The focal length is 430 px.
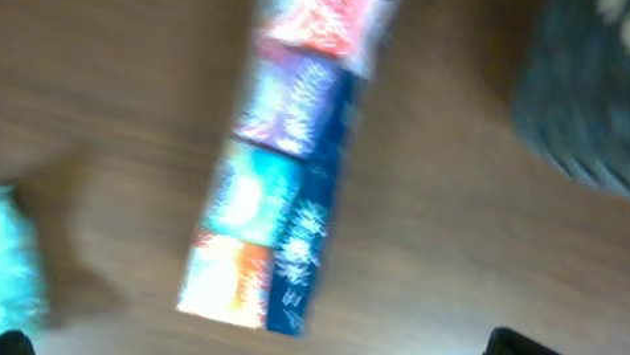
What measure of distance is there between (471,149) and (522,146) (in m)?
0.034

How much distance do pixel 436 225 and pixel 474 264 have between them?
0.039 meters

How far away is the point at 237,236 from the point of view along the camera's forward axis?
0.236 m

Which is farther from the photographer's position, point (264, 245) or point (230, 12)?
point (230, 12)

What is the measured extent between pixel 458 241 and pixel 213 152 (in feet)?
0.588

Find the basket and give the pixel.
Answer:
(617,82)

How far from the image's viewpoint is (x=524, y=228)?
12.16 inches

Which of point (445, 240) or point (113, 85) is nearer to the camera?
point (113, 85)

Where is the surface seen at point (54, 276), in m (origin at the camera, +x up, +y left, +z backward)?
(-0.070, 0.185, -0.285)

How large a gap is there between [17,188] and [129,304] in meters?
0.112

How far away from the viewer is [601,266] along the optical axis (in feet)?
1.034

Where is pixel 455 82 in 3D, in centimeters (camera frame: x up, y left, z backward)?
(6.2, -9.2, -29.8)

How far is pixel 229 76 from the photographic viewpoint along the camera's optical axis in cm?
28.5

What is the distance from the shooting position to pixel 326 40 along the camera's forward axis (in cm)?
22.7

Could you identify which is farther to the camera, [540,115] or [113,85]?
[113,85]

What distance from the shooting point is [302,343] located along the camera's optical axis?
30.3cm

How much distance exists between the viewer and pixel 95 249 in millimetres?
286

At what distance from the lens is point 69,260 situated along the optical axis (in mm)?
285
